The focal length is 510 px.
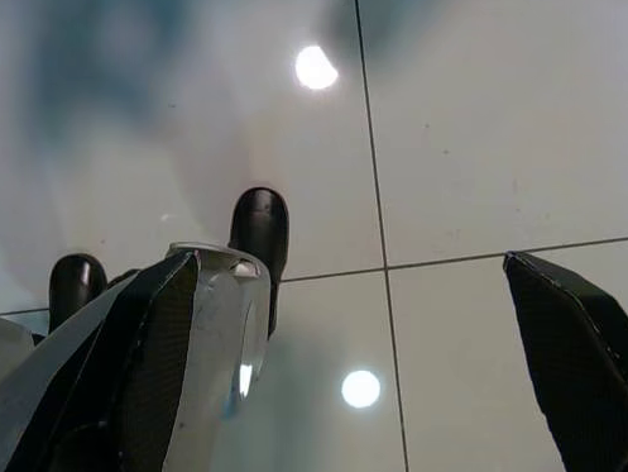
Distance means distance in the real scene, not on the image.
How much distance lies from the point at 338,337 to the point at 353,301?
4.8 centimetres

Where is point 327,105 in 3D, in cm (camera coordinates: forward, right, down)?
(61.7, 1.7, -16.0)

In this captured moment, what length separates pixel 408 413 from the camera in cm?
66.0

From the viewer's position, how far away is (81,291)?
605mm

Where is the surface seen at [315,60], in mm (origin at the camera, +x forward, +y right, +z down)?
(612, 2, -216)

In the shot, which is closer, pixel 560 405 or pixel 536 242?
pixel 560 405

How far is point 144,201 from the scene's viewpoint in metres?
0.618

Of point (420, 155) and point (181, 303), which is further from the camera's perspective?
point (420, 155)

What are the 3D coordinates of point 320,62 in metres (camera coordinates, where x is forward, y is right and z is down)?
(0.613, 0.008, -0.213)

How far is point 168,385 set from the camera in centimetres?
8.8

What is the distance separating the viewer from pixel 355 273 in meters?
0.633

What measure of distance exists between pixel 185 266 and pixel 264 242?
49.6cm

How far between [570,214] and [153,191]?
518mm

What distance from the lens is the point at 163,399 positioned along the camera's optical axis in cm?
8.6

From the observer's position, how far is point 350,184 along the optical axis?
624 millimetres

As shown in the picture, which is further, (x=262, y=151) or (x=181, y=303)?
(x=262, y=151)

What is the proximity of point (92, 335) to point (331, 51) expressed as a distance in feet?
1.924

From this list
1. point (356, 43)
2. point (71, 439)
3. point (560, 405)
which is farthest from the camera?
point (356, 43)

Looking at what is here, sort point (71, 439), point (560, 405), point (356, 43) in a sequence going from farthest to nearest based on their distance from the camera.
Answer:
point (356, 43)
point (560, 405)
point (71, 439)

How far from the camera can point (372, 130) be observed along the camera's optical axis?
2.033ft

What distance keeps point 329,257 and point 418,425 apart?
245 mm

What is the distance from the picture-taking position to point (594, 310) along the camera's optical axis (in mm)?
85

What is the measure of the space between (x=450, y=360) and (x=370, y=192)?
23.3cm
